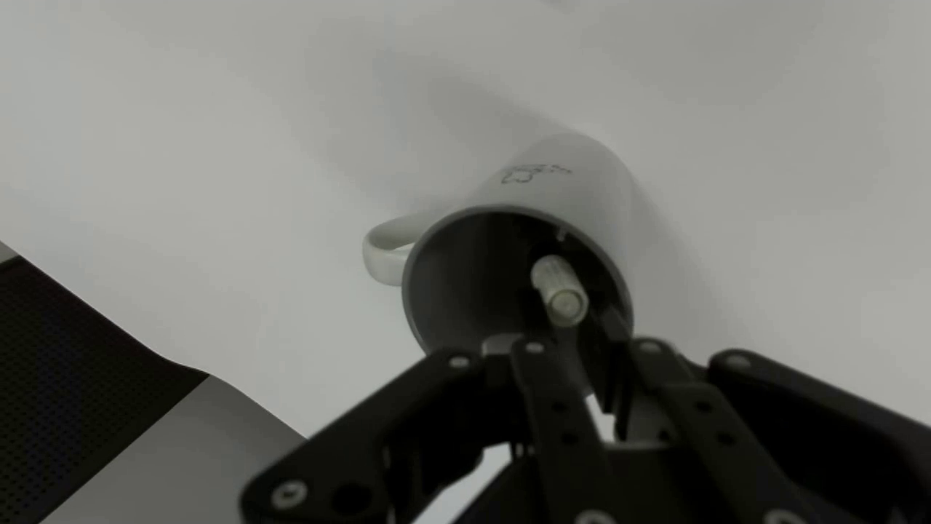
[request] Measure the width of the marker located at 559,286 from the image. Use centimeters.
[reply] 1.4cm
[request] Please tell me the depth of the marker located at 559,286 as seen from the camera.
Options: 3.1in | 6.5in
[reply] 6.5in
